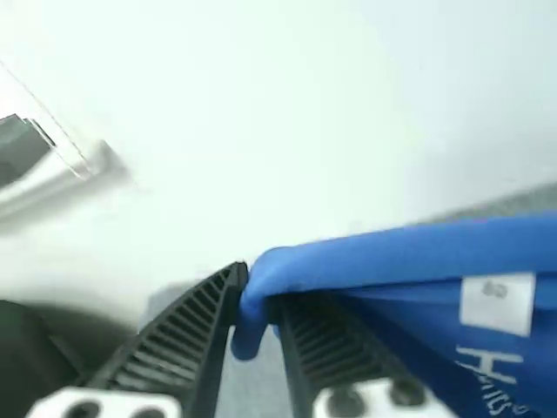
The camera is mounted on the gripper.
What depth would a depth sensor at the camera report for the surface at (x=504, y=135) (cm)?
The camera is 47.0 cm from the surface at (x=504, y=135).
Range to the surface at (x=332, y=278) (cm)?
That's 10.7 cm.
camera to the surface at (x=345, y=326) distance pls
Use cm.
That's 10.0 cm.
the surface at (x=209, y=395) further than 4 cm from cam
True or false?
true
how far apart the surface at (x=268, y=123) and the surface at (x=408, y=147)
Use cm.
My estimate is 17.3 cm.
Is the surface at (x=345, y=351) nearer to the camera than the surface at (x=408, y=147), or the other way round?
The surface at (x=345, y=351) is closer.
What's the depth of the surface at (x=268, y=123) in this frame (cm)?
44.7 cm.
